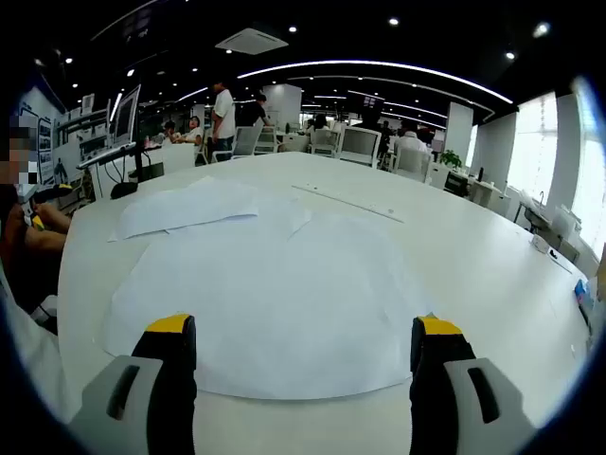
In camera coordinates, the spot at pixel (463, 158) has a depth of 3.813 metres.
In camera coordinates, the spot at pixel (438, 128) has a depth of 4.413 metres.
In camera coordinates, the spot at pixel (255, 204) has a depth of 0.387 metres.
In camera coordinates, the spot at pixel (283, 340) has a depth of 0.147 metres.
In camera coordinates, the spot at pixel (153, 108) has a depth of 4.178 metres.
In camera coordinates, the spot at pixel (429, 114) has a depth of 4.358 metres.
